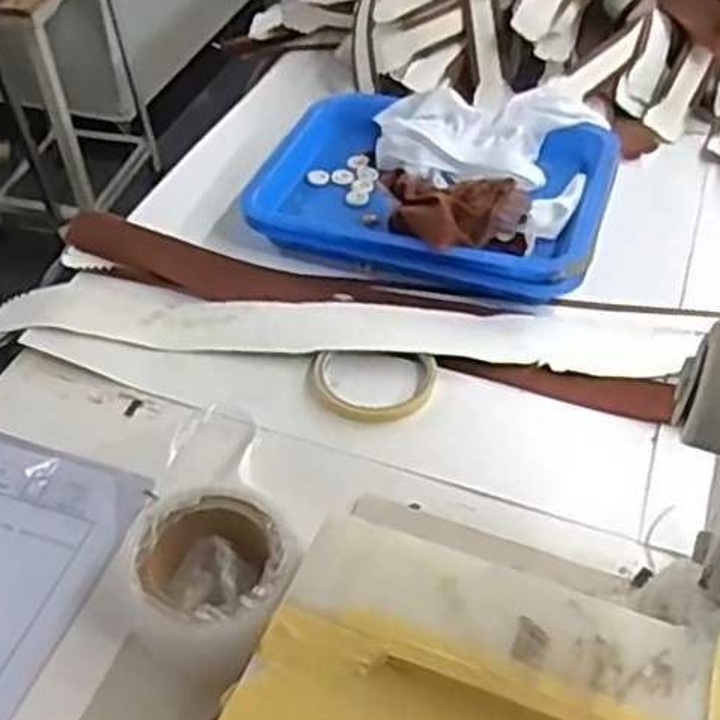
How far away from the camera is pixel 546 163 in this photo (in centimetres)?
80.5

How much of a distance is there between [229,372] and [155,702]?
0.250 meters

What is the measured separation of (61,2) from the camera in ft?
5.235

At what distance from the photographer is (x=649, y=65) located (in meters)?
0.900

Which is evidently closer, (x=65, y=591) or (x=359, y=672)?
(x=359, y=672)

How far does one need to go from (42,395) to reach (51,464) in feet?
0.200

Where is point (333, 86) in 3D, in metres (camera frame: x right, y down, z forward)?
(-0.029, -0.289, 0.963)

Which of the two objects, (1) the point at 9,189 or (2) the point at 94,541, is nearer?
(2) the point at 94,541

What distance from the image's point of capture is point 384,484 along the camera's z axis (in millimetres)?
603

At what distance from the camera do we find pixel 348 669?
0.444 m

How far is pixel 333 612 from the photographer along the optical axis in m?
0.470

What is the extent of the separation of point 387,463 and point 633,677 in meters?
0.226

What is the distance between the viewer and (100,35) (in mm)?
1787

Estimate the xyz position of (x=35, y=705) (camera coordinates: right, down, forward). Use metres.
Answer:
(-0.178, 0.189, 0.487)

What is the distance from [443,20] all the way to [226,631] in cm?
67.1

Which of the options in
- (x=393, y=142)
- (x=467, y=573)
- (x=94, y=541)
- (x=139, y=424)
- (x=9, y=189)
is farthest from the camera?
(x=9, y=189)

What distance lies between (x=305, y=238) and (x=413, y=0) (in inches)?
12.81

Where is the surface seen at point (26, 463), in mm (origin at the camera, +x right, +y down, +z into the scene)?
(-227, 70, 604)

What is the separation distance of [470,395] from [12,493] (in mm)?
321

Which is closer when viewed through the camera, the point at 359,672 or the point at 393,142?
the point at 359,672

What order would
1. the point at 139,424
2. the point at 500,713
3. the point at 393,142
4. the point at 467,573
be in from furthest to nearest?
the point at 393,142
the point at 139,424
the point at 467,573
the point at 500,713

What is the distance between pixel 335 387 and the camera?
65.7cm

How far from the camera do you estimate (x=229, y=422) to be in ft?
2.014
